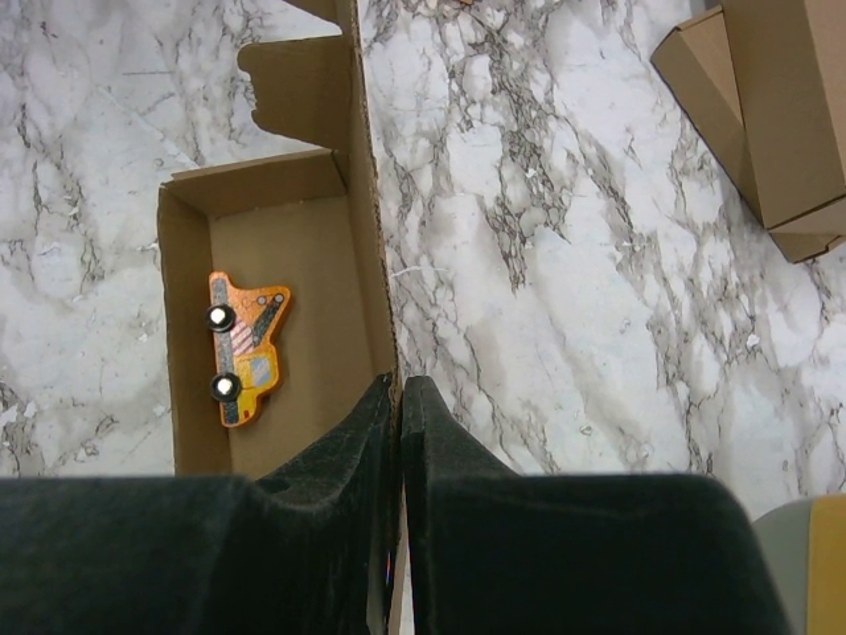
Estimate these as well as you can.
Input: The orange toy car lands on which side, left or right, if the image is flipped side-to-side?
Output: right
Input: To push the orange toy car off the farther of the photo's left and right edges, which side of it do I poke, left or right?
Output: left
